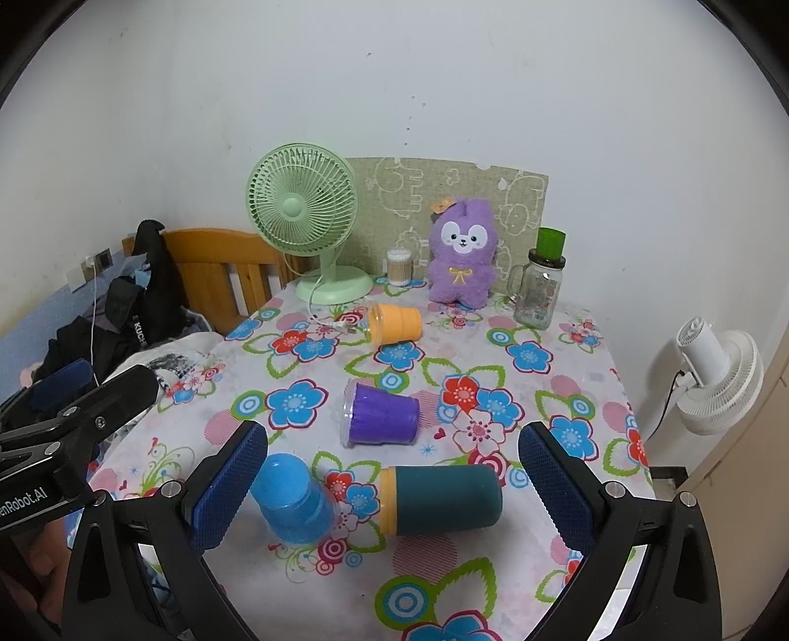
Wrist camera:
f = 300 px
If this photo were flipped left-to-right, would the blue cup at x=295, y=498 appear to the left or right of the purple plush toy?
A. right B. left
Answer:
A
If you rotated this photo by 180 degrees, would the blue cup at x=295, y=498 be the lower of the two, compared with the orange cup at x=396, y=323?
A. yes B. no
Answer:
B
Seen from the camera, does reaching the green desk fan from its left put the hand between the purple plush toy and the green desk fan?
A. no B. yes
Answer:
A
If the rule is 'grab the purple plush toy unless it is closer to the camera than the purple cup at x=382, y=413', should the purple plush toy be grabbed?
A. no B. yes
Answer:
B
